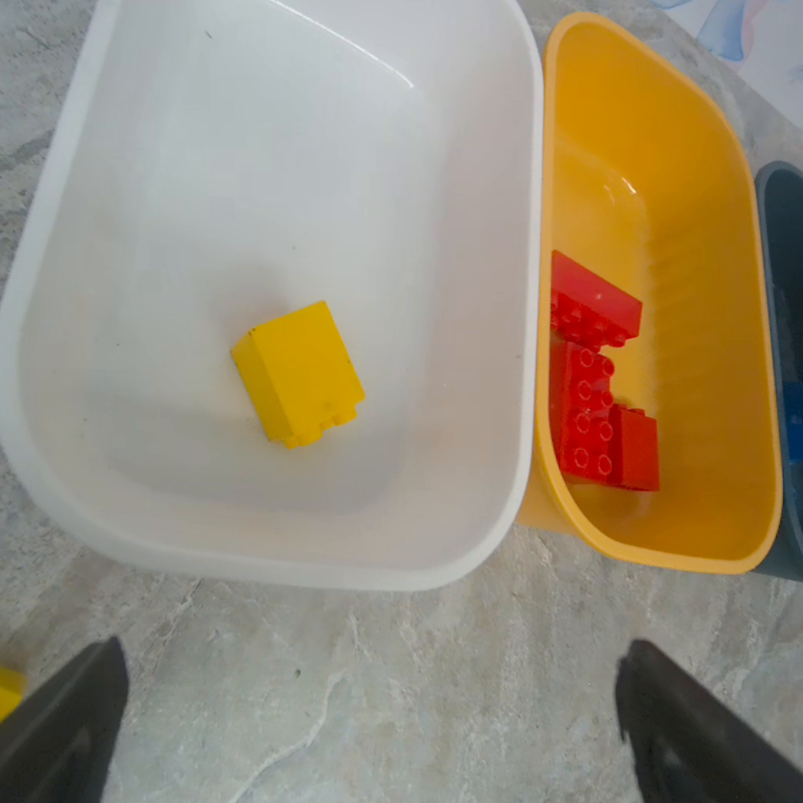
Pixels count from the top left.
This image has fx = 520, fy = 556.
If you listed the objects in the order a Hebrew reader scans a line, which comes last, the small red lego near (594, 312) or the yellow brick near (292, 360)?
Answer: the yellow brick
If the wrist camera rolled 180 degrees about its lens axis, on which side of the yellow brick near (292, 360) would the small red lego near (594, 312) appear, left or right?
Answer: left
